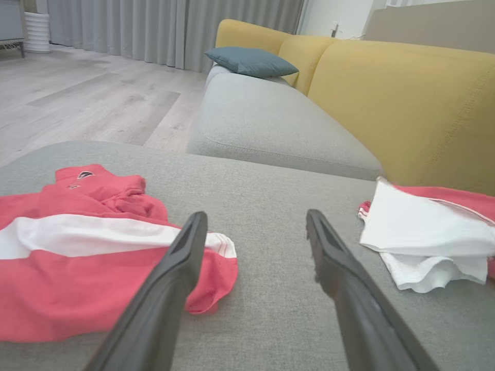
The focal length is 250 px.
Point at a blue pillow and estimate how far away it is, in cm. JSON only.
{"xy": [250, 60], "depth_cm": 156.0}
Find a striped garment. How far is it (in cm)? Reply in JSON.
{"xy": [49, 257], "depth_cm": 16.0}
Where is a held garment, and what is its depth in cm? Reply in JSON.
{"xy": [441, 232], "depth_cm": 27.1}
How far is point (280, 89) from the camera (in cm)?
130.0
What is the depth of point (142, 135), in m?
1.32
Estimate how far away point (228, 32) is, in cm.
246.2
